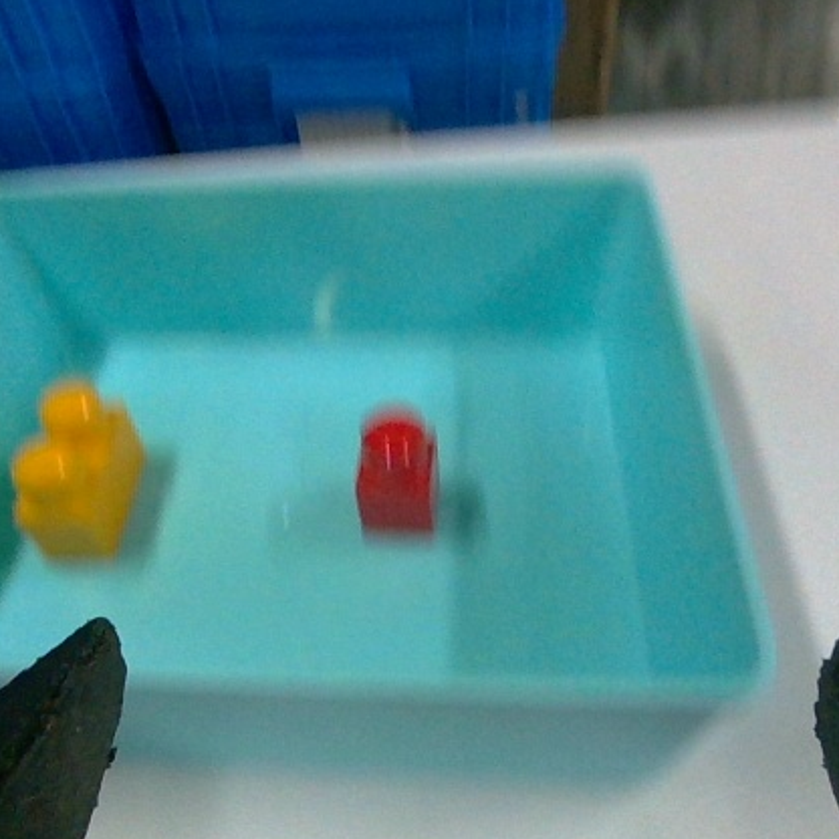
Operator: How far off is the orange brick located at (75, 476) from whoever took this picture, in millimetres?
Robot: 322 millimetres
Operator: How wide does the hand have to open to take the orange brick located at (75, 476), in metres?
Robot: 0.052 metres
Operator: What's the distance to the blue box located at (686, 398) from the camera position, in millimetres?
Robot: 270 millimetres
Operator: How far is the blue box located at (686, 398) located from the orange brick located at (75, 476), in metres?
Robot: 0.233 metres
